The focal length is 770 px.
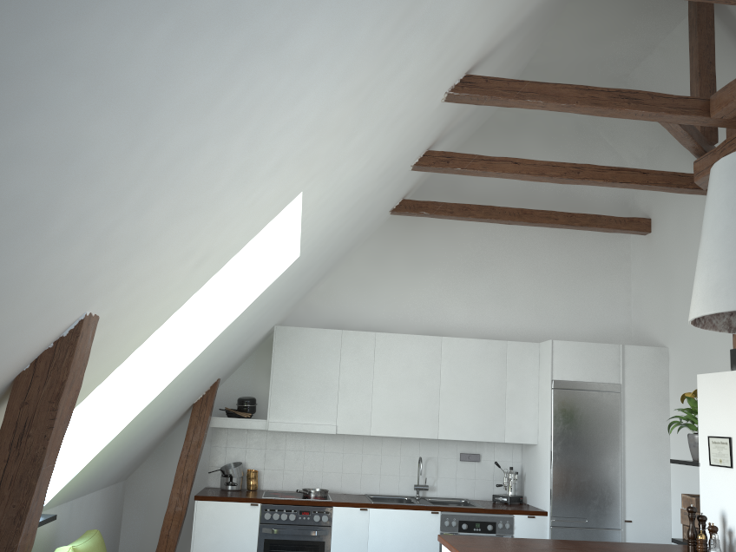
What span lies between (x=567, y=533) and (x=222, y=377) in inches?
126

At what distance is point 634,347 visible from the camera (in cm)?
677

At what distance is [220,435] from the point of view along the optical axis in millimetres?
7027

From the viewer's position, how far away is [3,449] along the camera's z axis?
7.43ft

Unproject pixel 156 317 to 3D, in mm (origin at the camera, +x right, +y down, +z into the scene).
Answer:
(-855, 167, 3121)

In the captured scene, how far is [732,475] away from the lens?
15.0ft

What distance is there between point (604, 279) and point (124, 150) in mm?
6616

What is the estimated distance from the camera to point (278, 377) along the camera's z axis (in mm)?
6717

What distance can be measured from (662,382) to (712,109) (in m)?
2.93

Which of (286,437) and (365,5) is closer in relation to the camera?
(365,5)

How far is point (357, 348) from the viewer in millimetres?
6828

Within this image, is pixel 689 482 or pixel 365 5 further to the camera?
pixel 689 482

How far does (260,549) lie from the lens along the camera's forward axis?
20.3 ft

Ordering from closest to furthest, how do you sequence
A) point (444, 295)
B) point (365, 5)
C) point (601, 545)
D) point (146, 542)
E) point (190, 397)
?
point (365, 5) → point (601, 545) → point (190, 397) → point (146, 542) → point (444, 295)

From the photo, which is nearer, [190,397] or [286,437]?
[190,397]

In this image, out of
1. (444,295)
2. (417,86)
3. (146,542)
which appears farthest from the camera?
(444,295)

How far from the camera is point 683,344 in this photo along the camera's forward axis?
6546 mm

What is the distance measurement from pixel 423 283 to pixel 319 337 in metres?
1.26

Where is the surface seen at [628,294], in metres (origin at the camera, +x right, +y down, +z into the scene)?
(2.60, 0.19, 7.65)

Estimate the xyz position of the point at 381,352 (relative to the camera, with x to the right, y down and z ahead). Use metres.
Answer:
(0.12, 0.68, 6.84)

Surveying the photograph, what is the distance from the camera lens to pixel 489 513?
21.0ft

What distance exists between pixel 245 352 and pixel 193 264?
12.4 ft

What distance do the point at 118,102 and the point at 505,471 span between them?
613cm
